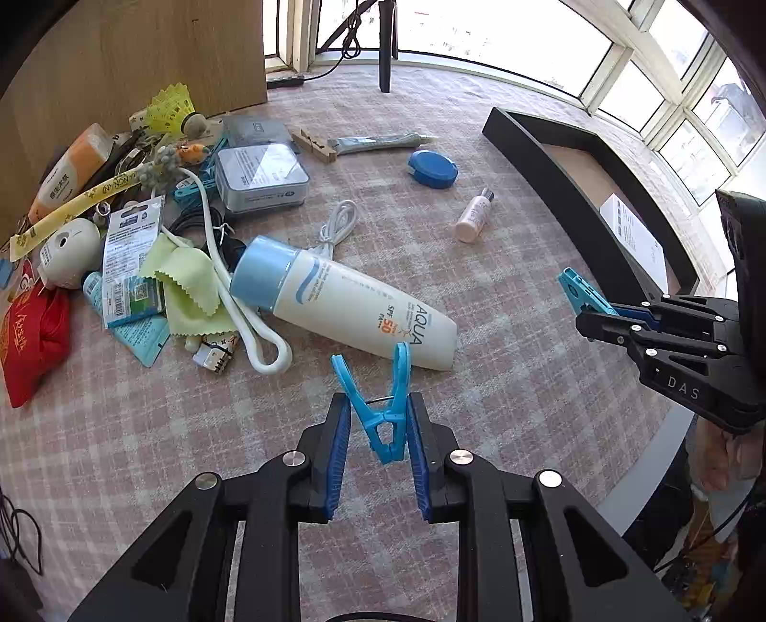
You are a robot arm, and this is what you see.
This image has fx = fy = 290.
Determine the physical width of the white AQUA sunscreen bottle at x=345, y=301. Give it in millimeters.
42 millimeters.

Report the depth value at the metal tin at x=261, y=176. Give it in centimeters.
18.7 centimeters.

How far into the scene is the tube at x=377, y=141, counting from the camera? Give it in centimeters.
25.7 centimeters.

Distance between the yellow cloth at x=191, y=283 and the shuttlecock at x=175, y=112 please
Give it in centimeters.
21.8 centimeters.

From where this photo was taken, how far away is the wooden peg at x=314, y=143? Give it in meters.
0.245 meters.

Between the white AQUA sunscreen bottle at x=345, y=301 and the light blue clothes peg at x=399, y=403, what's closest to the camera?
The light blue clothes peg.

